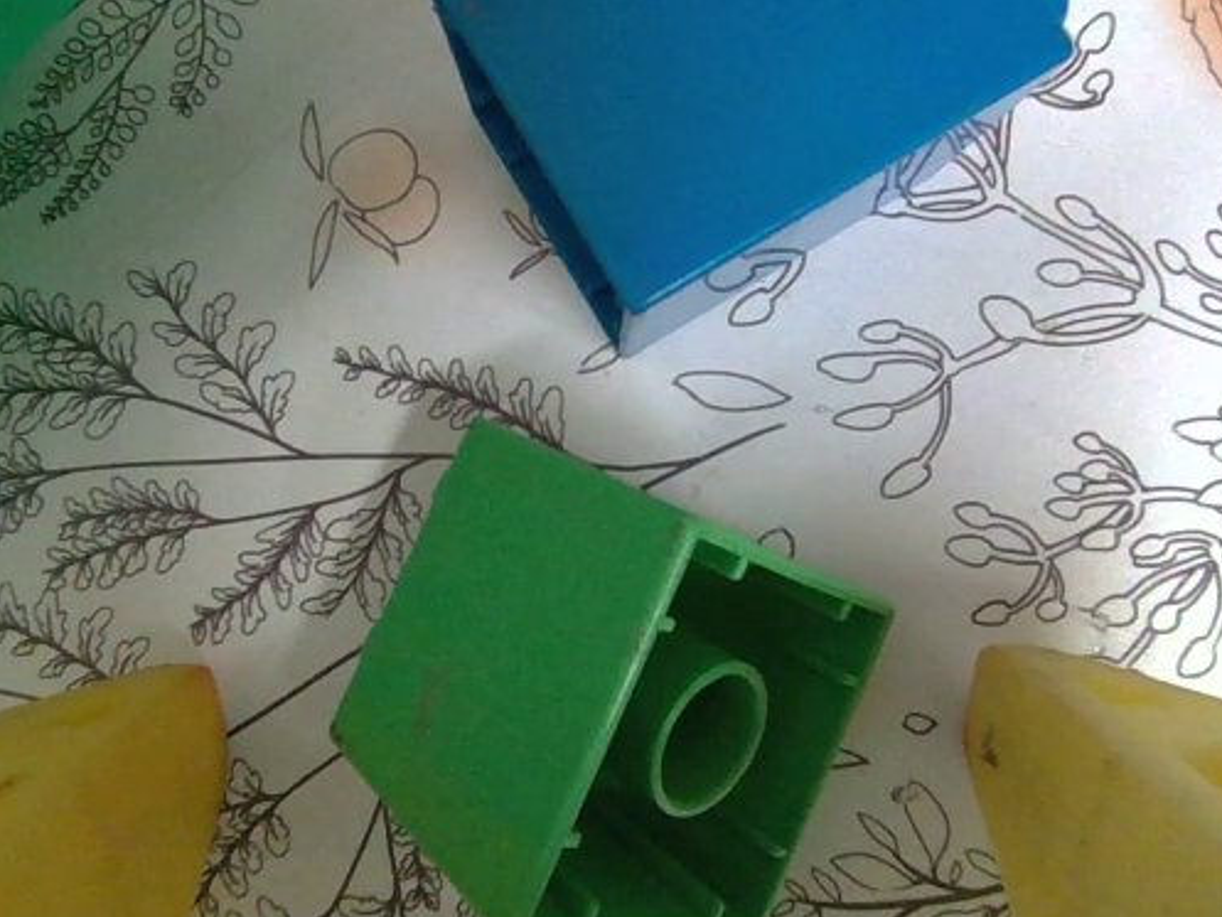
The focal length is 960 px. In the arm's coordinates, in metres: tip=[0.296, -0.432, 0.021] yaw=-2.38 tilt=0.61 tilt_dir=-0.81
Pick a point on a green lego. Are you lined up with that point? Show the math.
Green lego: pixel (606, 724)
Where the gripper would land if lowered vertically: (594, 703)
Offset right in the image ≈ 0.001 m
Offset up in the image ≈ 0.004 m
Image right, in the arm's axes = (cos(yaw), sin(yaw)) = (cos(-2.38), sin(-2.38)) = (-0.724, -0.690)
Image up, in the arm's axes = (-sin(yaw), cos(yaw)) = (0.690, -0.724)
Move = offset right * image right + offset up * image up = 0.001 * (-0.724, -0.690) + 0.004 * (0.690, -0.724) = (0.002, -0.004) m
New position = tip + move = (0.296, -0.432) + (0.002, -0.004) = (0.298, -0.436) m
Distance to move = sqrt(0.002^2 + (-0.004)^2) = 0.004 m
Lined up (within 0.02 m)? 0.004 < 0.02, so yes
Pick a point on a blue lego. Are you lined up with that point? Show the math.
Blue lego: pixel (753, 35)
Where the gripper would land if lowered vertically: (594, 703)
Offset right in the image ≈ 0.013 m
Offset up in the image ≈ 0.053 m
Image right, in the arm's axes = (cos(yaw), sin(yaw)) = (cos(-2.38), sin(-2.38)) = (-0.724, -0.690)
Image up, in the arm's axes = (-sin(yaw), cos(yaw)) = (0.690, -0.724)
Move = offset right * image right + offset up * image up = 0.013 * (-0.724, -0.690) + 0.053 * (0.690, -0.724) = (0.027, -0.047) m
New position = tip + move = (0.296, -0.432) + (0.027, -0.047) = (0.323, -0.479) m
Distance to move = sqrt(0.027^2 + (-0.047)^2) = 0.054 m
Lined up (within 0.02 m)? 0.054 >= 0.02, so no
